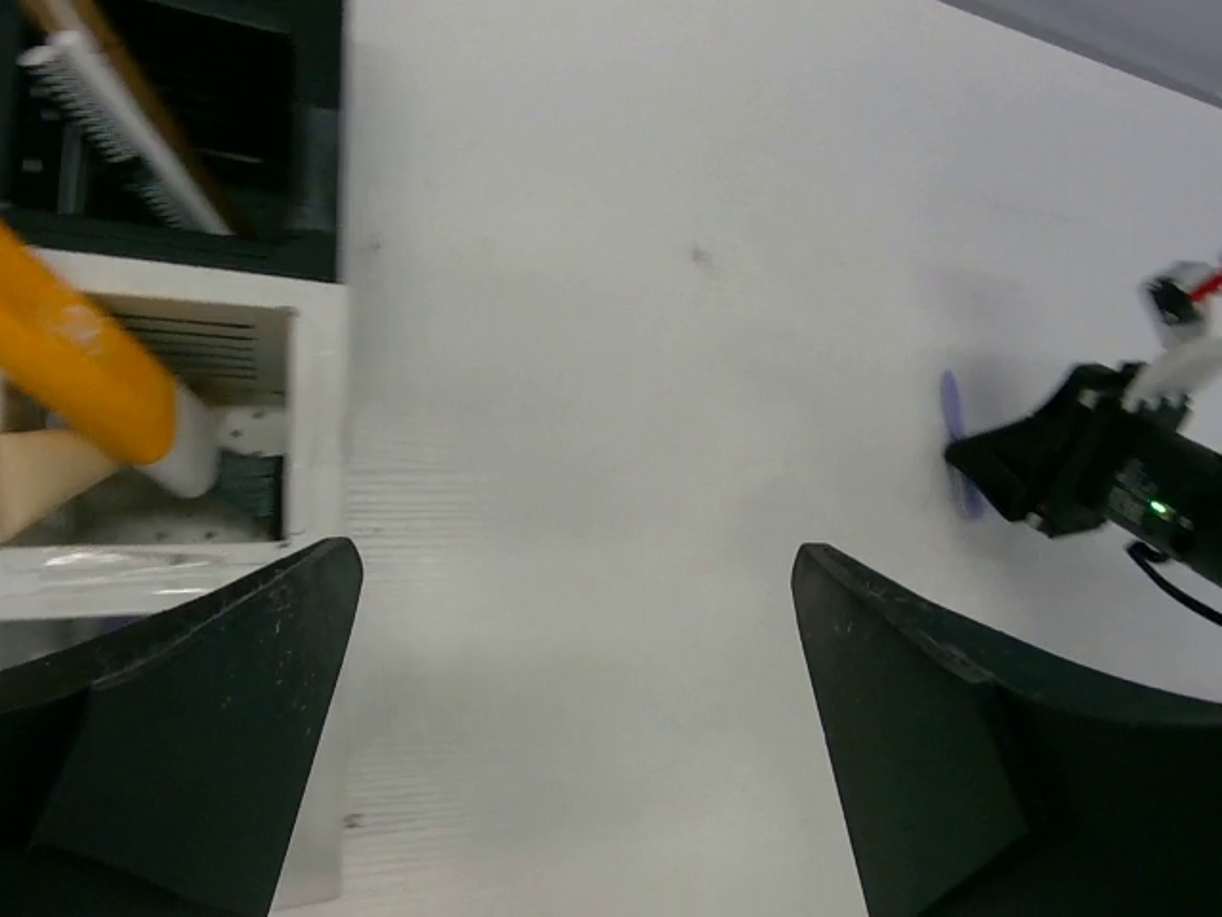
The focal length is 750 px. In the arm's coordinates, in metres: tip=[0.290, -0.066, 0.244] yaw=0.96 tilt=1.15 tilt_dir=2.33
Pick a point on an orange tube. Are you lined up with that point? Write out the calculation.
Orange tube: at (77, 362)
Where the gripper would land, going straight down: (400, 604)
Error right in the image ≈ -0.110 m
Error up in the image ≈ 0.054 m
Image right, in the arm's axes = (cos(yaw), sin(yaw)) = (cos(0.96), sin(0.96)) = (0.574, 0.819)
Image up, in the arm's axes = (-sin(yaw), cos(yaw)) = (-0.819, 0.574)
Move = error right × image right + error up × image up = -0.110 × (0.574, 0.819) + 0.054 × (-0.819, 0.574) = (-0.107, -0.059) m
New position = tip + move = (0.290, -0.066) + (-0.107, -0.059) = (0.183, -0.125) m
Length of the move = √((-0.107)² + (-0.059)²) = 0.122 m
Lined up (within 0.02 m)? 0.122 ≥ 0.02, so no
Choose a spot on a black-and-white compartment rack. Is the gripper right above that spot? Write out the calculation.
Black-and-white compartment rack: at (317, 383)
Where the gripper would land, going straight down: (400, 604)
Error right in the image ≈ -0.049 m
Error up in the image ≈ 0.061 m
Image right, in the arm's axes = (cos(yaw), sin(yaw)) = (cos(0.96), sin(0.96)) = (0.574, 0.819)
Image up, in the arm's axes = (-sin(yaw), cos(yaw)) = (-0.819, 0.574)
Move = error right × image right + error up × image up = -0.049 × (0.574, 0.819) + 0.061 × (-0.819, 0.574) = (-0.078, -0.005) m
New position = tip + move = (0.290, -0.066) + (-0.078, -0.005) = (0.212, -0.071) m
Length of the move = √((-0.078)² + (-0.005)²) = 0.078 m
Lined up (within 0.02 m)? 0.078 ≥ 0.02, so no
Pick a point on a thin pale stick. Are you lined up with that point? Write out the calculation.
Thin pale stick: at (117, 113)
Where the gripper would land, going straight down: (400, 604)
Error right in the image ≈ -0.116 m
Error up in the image ≈ 0.147 m
Image right, in the arm's axes = (cos(yaw), sin(yaw)) = (cos(0.96), sin(0.96)) = (0.574, 0.819)
Image up, in the arm's axes = (-sin(yaw), cos(yaw)) = (-0.819, 0.574)
Move = error right × image right + error up × image up = -0.116 × (0.574, 0.819) + 0.147 × (-0.819, 0.574) = (-0.187, -0.011) m
New position = tip + move = (0.290, -0.066) + (-0.187, -0.011) = (0.103, -0.077) m
Length of the move = √((-0.187)² + (-0.011)²) = 0.187 m
Lined up (within 0.02 m)? 0.187 ≥ 0.02, so no
